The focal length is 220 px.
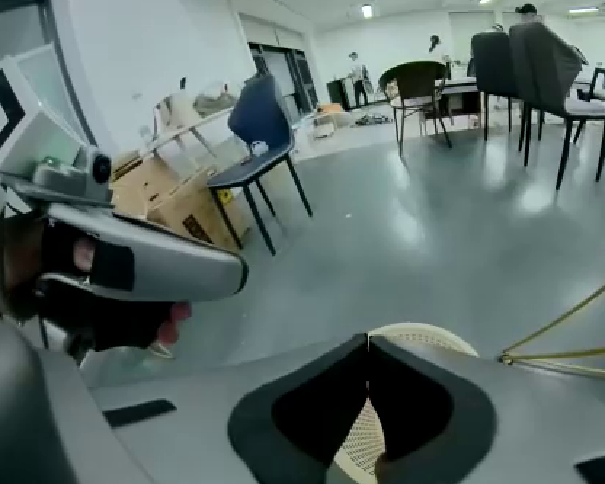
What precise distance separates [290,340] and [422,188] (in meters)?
1.085

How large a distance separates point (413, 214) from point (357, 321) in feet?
2.096

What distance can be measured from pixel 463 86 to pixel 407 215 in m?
1.602

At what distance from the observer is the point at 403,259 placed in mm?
837

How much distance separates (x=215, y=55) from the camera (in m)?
2.257

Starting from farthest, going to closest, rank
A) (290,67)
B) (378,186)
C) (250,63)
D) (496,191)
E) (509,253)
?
1. (290,67)
2. (250,63)
3. (378,186)
4. (496,191)
5. (509,253)

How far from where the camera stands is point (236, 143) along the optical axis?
7.485 ft

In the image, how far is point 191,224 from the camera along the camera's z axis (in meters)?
1.170

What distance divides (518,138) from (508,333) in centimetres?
182.7

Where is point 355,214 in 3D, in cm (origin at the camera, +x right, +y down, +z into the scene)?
(29.8, -15.7, 122.1)

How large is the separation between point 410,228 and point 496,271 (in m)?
0.438

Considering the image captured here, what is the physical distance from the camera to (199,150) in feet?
6.364

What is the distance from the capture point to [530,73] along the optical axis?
1.705 feet

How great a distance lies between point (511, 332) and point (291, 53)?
6236mm

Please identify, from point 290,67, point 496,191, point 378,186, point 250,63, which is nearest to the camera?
point 496,191

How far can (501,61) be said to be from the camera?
73.8 cm

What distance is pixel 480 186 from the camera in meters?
0.944

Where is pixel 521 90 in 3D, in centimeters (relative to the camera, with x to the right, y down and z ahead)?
(113.5, -84.6, 65.1)

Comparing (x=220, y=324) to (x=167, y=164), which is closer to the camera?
(x=220, y=324)

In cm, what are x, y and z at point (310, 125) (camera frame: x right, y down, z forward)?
(8.0, -251.0, 446.6)

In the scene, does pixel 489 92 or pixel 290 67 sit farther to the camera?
pixel 290 67

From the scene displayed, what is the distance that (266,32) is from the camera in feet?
11.602
